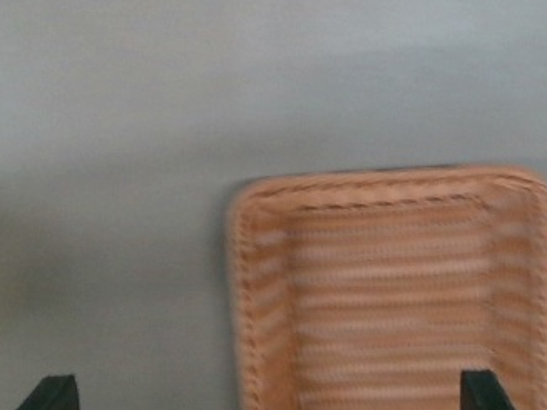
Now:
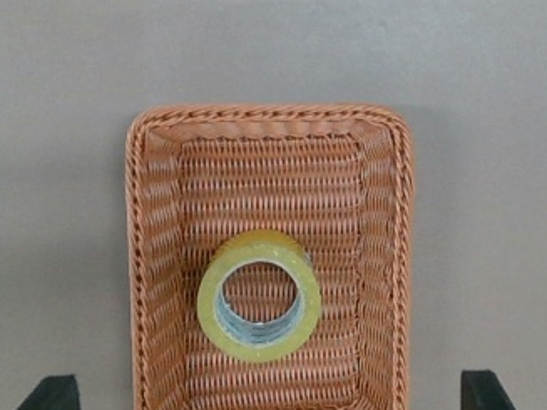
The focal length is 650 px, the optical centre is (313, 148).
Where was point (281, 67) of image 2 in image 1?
[393, 123]
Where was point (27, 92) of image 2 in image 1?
[118, 166]
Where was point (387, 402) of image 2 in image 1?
out of view
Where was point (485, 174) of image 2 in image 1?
out of view
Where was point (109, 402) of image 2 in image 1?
out of view
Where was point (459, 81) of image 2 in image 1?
out of view
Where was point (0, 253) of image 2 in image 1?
[97, 339]
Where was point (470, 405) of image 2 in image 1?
on the gripper
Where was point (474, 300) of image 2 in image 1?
out of view
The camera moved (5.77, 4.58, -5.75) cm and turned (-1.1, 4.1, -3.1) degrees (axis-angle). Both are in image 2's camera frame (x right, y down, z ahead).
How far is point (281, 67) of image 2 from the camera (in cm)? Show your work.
Match in image 1: (393, 123)
Lens distortion: small
Without the rotation = (393, 123) rotated by (1.1, -4.1, 3.1) degrees = (348, 114)
Shift in x = 348 − 281 = 67 px
Pixels from centre = 348 − 313 = 35 px
Depth = (focal length × move right − pixels from centre × move ahead) ÷ shift = (650 × 5.77 − 35 × (-5.75)) ÷ 67 = (3750.5 − (-201.25)) ÷ 67 = 3951.75 ÷ 67 = 59.0 cm
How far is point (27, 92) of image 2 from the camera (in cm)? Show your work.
Match in image 1: (118, 166)
Lens distortion: small
Without the rotation = (118, 166) rotated by (1.1, -4.1, 3.1) degrees = (66, 142)
Shift in y = 142 − 92 = 50 px
Pixels from centre = 142 − 148 = -6 px
Depth = (focal length × move down − pixels from centre × move ahead) ÷ shift = (650 × 4.58 − (-6) × (-5.75)) ÷ 50 = (2977 − 34.5) ÷ 50 = 2942.5 ÷ 50 = 58.9 cm
